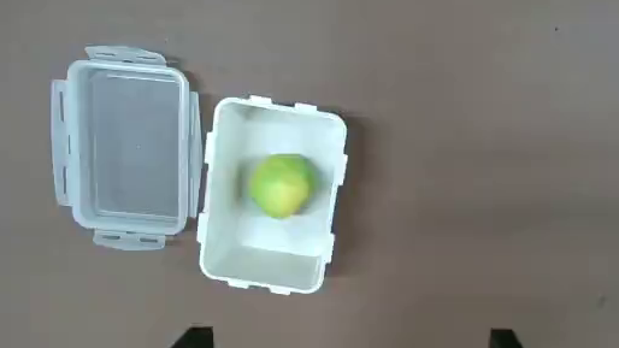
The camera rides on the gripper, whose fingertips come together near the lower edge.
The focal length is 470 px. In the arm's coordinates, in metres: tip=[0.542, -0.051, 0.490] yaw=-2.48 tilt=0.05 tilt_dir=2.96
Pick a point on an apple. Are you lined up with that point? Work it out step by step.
Apple: pixel (282, 187)
Where the gripper would land: (367, 163)
Gap right in the picture ≈ -0.104 m
Gap up in the picture ≈ -0.022 m
Picture right, in the arm's axes = (cos(yaw), sin(yaw)) = (cos(-2.48), sin(-2.48)) = (-0.789, -0.614)
Picture up, in the arm's axes = (-sin(yaw), cos(yaw)) = (0.614, -0.789)
Move = gap right · picture right + gap up · picture up = -0.104 · (-0.789, -0.614) + (-0.022) · (0.614, -0.789) = (0.069, 0.081) m
New position = tip + move = (0.542, -0.051) + (0.069, 0.081) = (0.611, 0.030) m
Distance to move = √(0.069² + 0.081²) = 0.106 m
Lined up (within 0.02 m)? 0.106 ≥ 0.02, so no
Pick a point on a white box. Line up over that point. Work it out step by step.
White box: pixel (271, 282)
Where the gripper would land: (367, 163)
Gap right in the picture ≈ -0.117 m
Gap up in the picture ≈ -0.134 m
Picture right, in the arm's axes = (cos(yaw), sin(yaw)) = (cos(-2.48), sin(-2.48)) = (-0.789, -0.614)
Picture up, in the arm's axes = (-sin(yaw), cos(yaw)) = (0.614, -0.789)
Move = gap right · picture right + gap up · picture up = -0.117 · (-0.789, -0.614) + (-0.134) · (0.614, -0.789) = (0.010, 0.178) m
New position = tip + move = (0.542, -0.051) + (0.010, 0.178) = (0.552, 0.127) m
Distance to move = √(0.010² + 0.178²) = 0.178 m
Already lined up (within 0.02 m)? 0.178 ≥ 0.02, so no
